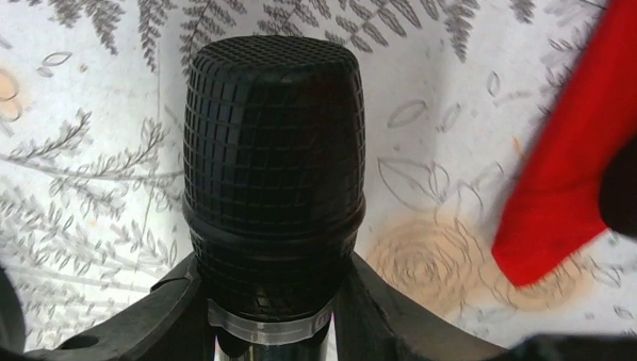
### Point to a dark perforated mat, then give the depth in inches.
I can't answer that: there isn't a dark perforated mat in the photo.

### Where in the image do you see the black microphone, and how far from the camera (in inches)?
(271, 142), 3.6 inches

